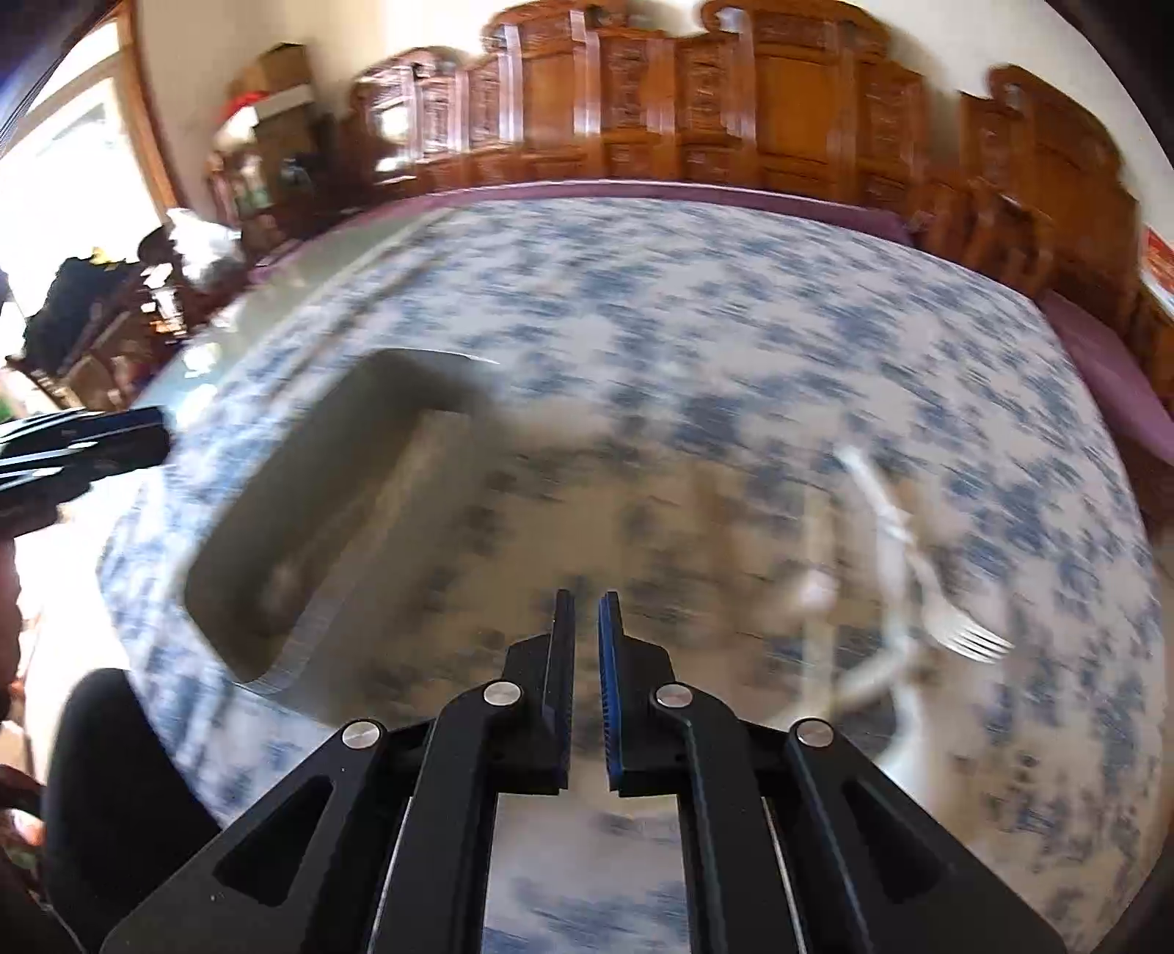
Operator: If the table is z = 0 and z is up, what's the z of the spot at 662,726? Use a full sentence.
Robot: Measured up from the table, the spot at 662,726 is at 10.5 cm.
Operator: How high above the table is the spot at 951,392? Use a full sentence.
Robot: Relative to the table, the height of the spot at 951,392 is 0.0 cm.
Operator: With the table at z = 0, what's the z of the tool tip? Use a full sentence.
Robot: The tool tip's height over the table is 6.7 cm.
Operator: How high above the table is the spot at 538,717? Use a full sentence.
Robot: Relative to the table, the height of the spot at 538,717 is 10.7 cm.
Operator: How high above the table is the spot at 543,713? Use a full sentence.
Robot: The spot at 543,713 is 10.7 cm above the table.
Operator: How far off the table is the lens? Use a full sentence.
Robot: The lens's height over the table is 19.1 cm.
